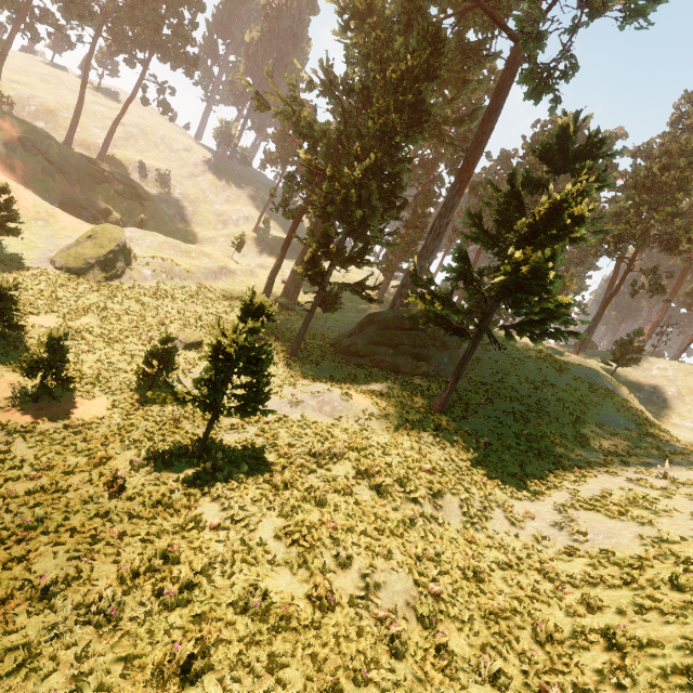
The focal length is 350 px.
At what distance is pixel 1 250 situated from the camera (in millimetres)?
29016

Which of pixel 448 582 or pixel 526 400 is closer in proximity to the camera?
pixel 448 582

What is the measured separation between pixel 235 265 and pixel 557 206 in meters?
36.9

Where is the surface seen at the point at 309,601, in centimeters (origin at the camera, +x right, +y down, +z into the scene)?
(-82, 561, 762)

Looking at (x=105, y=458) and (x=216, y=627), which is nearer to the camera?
(x=216, y=627)

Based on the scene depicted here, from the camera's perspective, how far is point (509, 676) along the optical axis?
7.89m

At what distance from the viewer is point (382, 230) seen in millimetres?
26875

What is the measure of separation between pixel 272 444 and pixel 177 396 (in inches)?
166

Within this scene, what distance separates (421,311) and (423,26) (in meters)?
18.6

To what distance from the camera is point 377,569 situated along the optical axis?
354 inches

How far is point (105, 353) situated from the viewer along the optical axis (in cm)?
1997

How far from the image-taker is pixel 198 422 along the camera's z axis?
1593cm

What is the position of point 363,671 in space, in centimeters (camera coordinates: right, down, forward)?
(32, 620, 660)

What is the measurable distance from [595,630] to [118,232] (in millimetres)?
38518

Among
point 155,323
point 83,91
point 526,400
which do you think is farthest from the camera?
point 83,91

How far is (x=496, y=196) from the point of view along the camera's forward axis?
1834cm

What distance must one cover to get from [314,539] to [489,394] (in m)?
17.9

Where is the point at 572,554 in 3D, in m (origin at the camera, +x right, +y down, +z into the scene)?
(7.32, 6.76, 11.23)

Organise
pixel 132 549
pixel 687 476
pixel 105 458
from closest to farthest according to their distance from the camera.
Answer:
pixel 132 549
pixel 105 458
pixel 687 476

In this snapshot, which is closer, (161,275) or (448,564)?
(448,564)

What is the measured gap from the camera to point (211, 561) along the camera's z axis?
7.82m

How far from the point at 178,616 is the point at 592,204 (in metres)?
19.5

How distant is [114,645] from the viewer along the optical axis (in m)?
5.85
